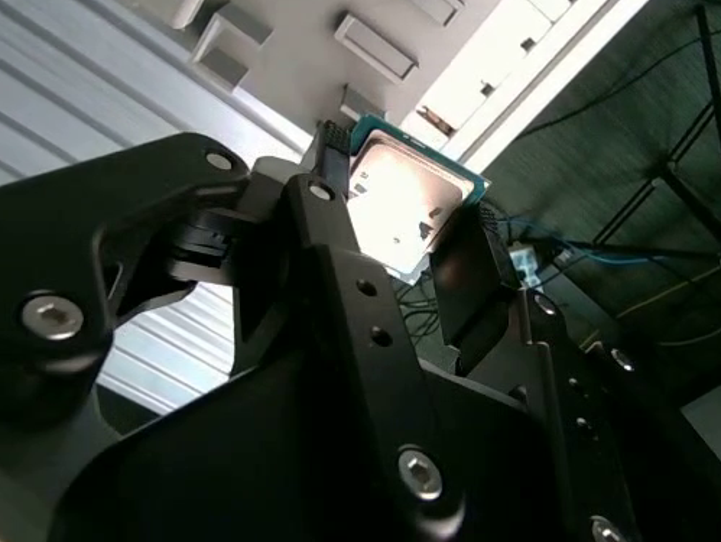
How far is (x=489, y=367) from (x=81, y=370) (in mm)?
76

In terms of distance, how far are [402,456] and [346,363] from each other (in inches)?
0.56

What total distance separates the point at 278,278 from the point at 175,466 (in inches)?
1.88

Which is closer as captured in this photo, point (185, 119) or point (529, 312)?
point (529, 312)

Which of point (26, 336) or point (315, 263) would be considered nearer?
point (26, 336)

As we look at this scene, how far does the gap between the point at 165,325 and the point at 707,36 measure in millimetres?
1149

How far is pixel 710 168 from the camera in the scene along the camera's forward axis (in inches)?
50.37

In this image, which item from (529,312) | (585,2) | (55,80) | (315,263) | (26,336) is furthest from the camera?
(55,80)

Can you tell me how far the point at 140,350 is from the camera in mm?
559

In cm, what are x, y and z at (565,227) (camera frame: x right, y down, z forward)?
(50.9, -10.8, 140.5)

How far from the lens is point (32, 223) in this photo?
7.4 cm

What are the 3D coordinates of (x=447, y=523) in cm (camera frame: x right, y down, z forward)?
(0.9, 2.7, 6.2)

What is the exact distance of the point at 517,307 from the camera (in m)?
0.12

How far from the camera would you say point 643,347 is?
159.5cm

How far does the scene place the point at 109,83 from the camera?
1.336 ft

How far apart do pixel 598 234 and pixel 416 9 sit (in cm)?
106.9

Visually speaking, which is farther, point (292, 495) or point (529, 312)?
point (529, 312)

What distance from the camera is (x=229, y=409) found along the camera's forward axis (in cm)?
7.0

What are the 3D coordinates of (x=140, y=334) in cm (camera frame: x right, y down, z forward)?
(-20.8, 6.0, 54.8)

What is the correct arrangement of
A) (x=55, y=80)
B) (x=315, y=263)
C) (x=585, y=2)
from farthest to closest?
(x=55, y=80) > (x=585, y=2) > (x=315, y=263)

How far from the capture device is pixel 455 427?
0.272 feet

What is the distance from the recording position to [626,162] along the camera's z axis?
1301 millimetres

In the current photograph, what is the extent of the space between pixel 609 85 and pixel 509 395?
1.29 metres
